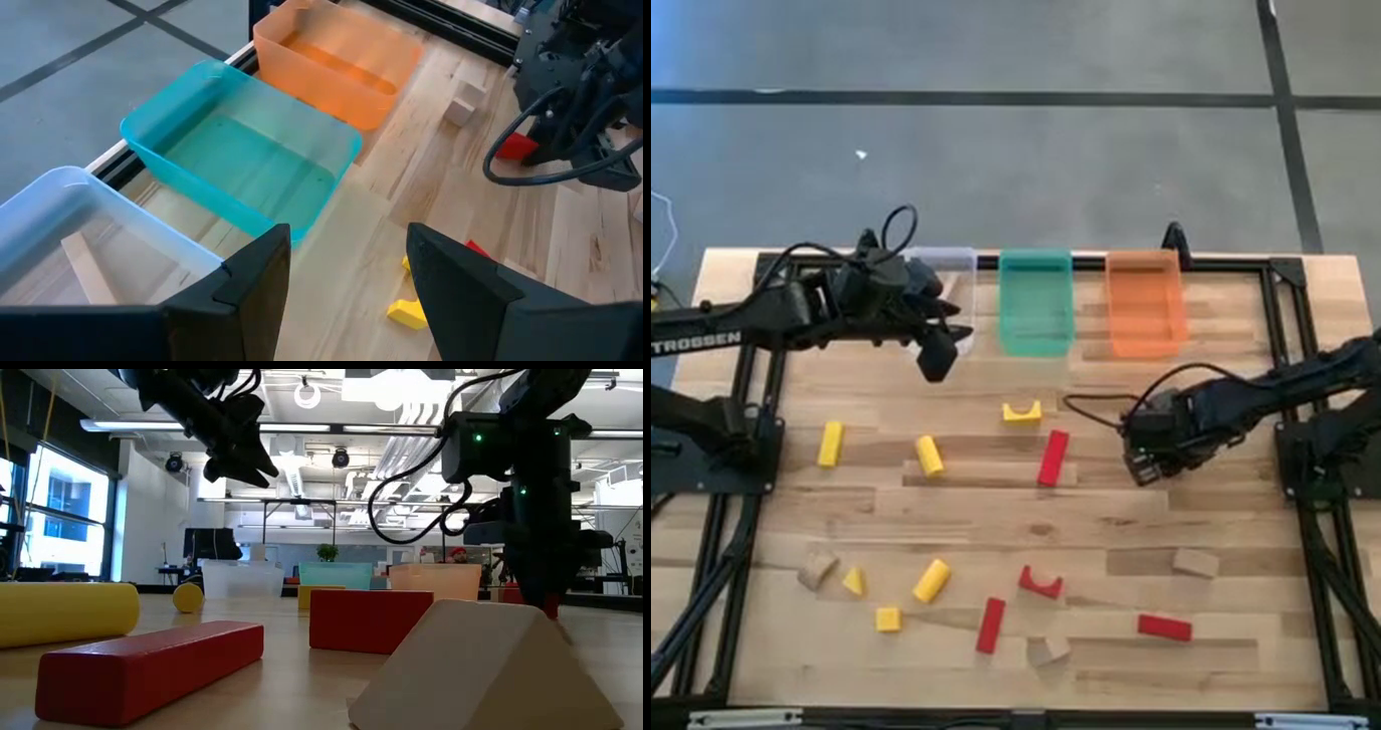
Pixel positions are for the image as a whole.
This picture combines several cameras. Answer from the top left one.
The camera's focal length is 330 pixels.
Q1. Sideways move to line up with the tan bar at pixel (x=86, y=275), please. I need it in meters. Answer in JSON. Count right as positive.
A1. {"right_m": -0.19}

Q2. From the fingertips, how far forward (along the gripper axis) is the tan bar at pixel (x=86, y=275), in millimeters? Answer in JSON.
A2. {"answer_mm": 109}

